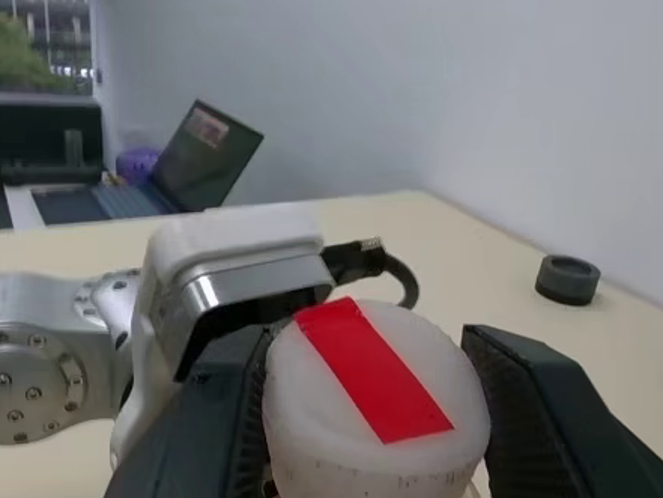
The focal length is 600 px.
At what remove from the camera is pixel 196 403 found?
2.74 inches

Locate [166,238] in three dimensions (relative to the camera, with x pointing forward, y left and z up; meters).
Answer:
(0.147, 0.041, 0.003)

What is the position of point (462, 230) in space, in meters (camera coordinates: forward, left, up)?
(0.806, -0.174, 0.023)

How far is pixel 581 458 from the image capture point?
0.208 feet

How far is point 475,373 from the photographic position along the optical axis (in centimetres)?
8.9

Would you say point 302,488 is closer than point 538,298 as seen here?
Yes

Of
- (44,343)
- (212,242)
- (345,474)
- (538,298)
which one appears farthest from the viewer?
(538,298)

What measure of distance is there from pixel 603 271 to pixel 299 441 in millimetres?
718

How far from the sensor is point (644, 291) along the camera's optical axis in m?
0.676

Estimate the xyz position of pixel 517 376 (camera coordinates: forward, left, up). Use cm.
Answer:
(7.8, -2.5, -1.7)

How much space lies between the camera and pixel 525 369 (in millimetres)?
77

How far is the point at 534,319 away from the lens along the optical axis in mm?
593

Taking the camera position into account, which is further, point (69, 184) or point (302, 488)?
point (69, 184)

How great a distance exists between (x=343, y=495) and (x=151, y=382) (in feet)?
0.342

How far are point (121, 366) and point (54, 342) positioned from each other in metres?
0.025

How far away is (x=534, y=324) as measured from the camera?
58.6 centimetres

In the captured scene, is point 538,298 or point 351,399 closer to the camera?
point 351,399

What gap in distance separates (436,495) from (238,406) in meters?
0.030

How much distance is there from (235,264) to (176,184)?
1.034 metres

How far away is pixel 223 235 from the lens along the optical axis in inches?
5.87

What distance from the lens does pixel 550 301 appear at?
639mm

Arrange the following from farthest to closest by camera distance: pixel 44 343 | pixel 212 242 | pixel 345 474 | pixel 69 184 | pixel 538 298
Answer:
pixel 69 184 → pixel 538 298 → pixel 44 343 → pixel 212 242 → pixel 345 474

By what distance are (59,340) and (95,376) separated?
0.020 metres
